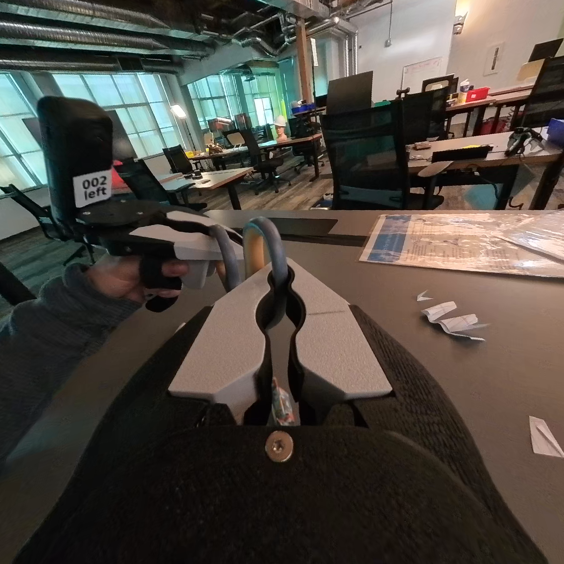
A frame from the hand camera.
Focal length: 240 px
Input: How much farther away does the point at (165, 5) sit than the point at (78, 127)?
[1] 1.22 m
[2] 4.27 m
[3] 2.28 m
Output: [2] 4.27 m
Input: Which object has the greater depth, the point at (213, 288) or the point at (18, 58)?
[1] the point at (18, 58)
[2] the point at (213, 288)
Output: [1] the point at (18, 58)
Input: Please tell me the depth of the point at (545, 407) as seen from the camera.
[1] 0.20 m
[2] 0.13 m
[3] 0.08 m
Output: [1] 0.20 m
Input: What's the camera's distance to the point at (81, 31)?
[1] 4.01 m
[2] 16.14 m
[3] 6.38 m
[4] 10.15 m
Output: [1] 4.01 m
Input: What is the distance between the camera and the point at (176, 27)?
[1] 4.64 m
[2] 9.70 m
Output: [1] 4.64 m
